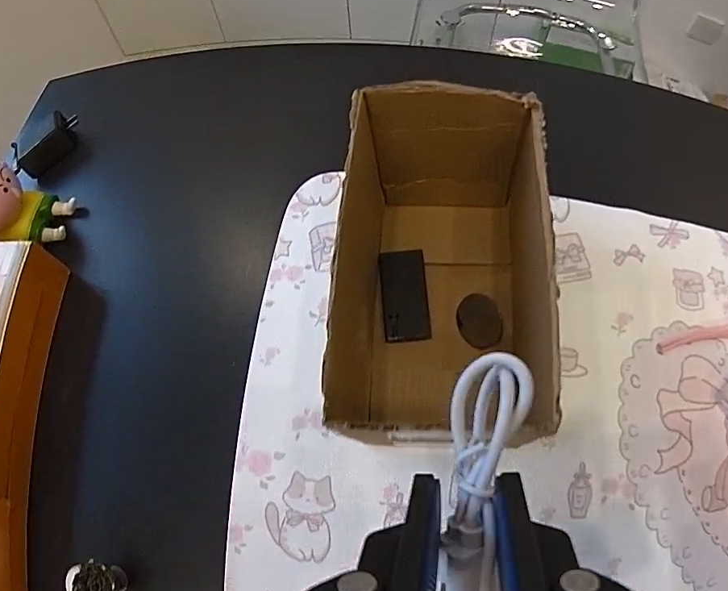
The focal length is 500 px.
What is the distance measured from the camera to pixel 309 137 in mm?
434

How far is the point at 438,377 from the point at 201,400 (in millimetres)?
179

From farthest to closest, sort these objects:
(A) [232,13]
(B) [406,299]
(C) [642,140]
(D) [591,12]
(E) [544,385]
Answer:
(A) [232,13]
(D) [591,12]
(C) [642,140]
(B) [406,299]
(E) [544,385]

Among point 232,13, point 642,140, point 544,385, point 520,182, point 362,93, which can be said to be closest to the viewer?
point 544,385

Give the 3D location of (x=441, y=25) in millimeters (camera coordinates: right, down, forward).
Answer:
(126, -542, 879)

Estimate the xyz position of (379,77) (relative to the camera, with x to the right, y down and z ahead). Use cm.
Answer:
(0.7, -21.3, 45.5)

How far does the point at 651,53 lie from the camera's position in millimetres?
1105

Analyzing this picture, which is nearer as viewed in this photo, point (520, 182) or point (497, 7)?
point (520, 182)

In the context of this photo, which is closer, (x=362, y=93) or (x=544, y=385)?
(x=544, y=385)

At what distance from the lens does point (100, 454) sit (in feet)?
1.15

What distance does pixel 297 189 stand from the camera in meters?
0.41

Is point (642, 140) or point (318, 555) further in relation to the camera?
point (642, 140)

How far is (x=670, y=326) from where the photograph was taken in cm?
33.6

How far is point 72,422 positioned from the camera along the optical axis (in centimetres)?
36.4

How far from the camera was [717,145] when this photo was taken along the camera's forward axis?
1.307 ft

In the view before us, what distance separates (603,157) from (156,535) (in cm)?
48.9

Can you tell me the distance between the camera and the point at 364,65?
0.46 m

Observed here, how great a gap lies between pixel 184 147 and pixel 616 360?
430 mm

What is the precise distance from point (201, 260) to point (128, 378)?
11.3 cm

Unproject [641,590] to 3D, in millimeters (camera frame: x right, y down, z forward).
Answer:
(192, 210, 268)

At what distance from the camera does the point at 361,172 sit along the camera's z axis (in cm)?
28.6

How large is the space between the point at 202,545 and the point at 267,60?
458mm

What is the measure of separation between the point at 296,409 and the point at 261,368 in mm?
41
